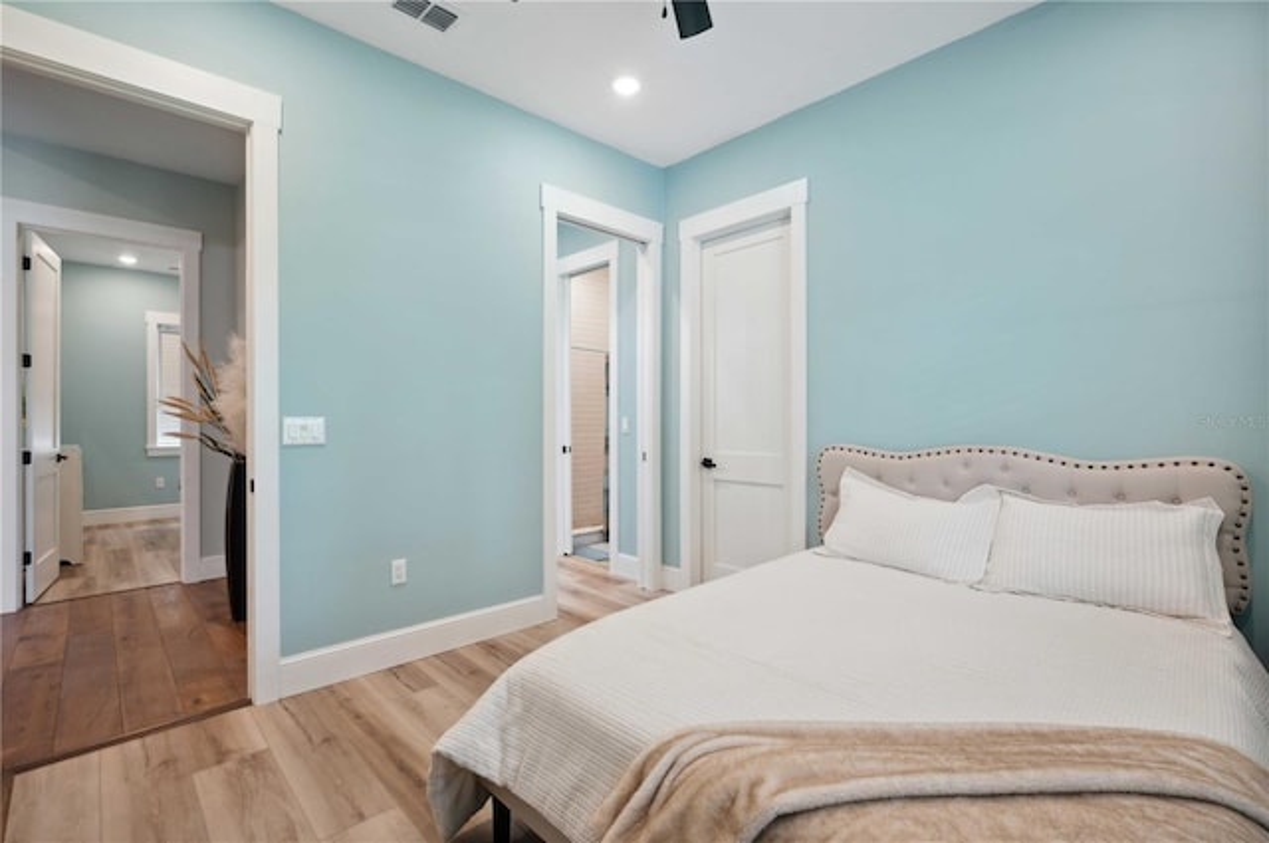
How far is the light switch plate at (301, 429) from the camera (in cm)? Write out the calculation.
Edges: (281, 431), (326, 431)
True size ≈ 18.5 cm
Apparent size = 326 − 281 = 45 px
Focal length ≈ 580 px
Distance from the camera = focal length × true size / apparent size = 580 × 18.5 / 45 = 238.4 cm
